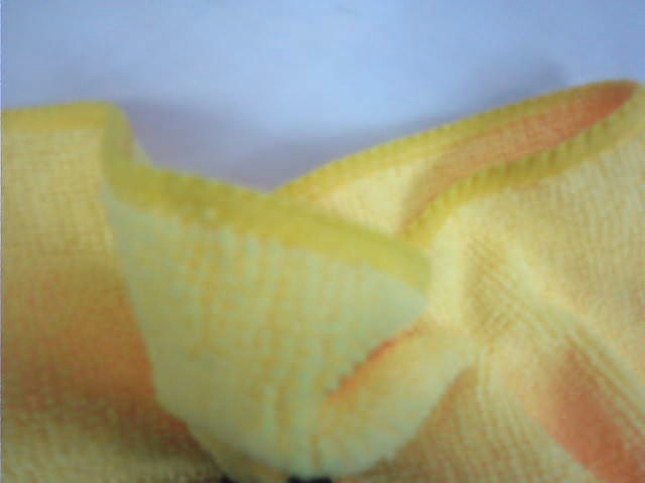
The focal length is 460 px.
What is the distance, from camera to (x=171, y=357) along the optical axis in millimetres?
88

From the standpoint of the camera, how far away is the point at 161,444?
9.4 cm

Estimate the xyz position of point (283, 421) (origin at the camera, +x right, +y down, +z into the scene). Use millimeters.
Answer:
(-9, 33, 84)

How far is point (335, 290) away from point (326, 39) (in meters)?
0.060

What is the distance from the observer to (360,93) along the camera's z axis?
0.360ft

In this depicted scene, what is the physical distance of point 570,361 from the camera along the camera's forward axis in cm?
11.1

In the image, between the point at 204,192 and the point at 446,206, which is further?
the point at 446,206

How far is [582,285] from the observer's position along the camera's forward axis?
11.5cm

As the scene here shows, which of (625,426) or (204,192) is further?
(625,426)

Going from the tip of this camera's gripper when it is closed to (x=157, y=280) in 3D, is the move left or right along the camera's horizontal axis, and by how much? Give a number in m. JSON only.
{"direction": "left", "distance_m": 0.023}

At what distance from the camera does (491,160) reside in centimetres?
11.6

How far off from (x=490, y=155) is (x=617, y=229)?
1.39 inches

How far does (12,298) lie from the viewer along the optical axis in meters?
0.096

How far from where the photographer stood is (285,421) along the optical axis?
3.33 inches

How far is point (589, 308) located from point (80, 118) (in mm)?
128

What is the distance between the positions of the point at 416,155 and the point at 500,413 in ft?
0.206

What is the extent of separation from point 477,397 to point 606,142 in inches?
2.77

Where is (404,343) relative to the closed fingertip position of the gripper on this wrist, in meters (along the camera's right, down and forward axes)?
(0.025, -0.016, 0.004)

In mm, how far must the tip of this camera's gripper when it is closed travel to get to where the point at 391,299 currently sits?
34

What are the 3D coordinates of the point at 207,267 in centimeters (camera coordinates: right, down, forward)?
(-2.2, 0.4, 8.0)

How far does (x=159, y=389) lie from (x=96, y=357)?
0.63 inches

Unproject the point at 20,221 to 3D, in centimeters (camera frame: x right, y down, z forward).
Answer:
(-6.6, -0.4, 9.8)

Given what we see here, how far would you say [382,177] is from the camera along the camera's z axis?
0.113 m

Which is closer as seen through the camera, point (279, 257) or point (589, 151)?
point (279, 257)
